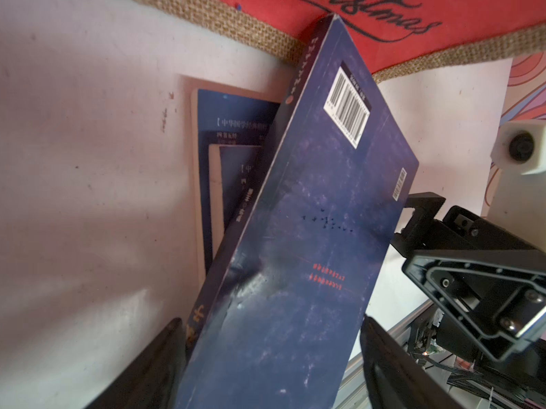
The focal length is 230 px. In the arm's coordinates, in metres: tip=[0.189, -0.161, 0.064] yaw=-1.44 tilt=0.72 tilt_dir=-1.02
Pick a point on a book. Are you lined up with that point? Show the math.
Book: pixel (275, 318)
Going straight down, the gripper lands at: (246, 308)
Gap right in the image ≈ 0.017 m
Gap up in the image ≈ -0.013 m
Image right, in the arm's axes = (cos(yaw), sin(yaw)) = (cos(-1.44), sin(-1.44)) = (0.130, -0.991)
Image up, in the arm's axes = (-sin(yaw), cos(yaw)) = (0.991, 0.130)
Move = gap right × image right + gap up × image up = 0.017 × (0.130, -0.991) + (-0.013) × (0.991, 0.130) = (-0.011, -0.019) m
New position = tip + move = (0.189, -0.161) + (-0.011, -0.019) = (0.178, -0.180) m
Distance to move = √((-0.011)² + (-0.019)²) = 0.022 m
Lined up (within 0.02 m)? 0.022 ≥ 0.02, so no
